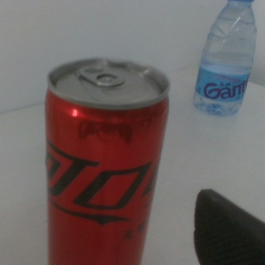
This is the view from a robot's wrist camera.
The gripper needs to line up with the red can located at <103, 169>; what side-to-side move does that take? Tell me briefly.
6 mm right, roughly.
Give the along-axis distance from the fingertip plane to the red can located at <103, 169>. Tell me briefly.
45 mm ahead.
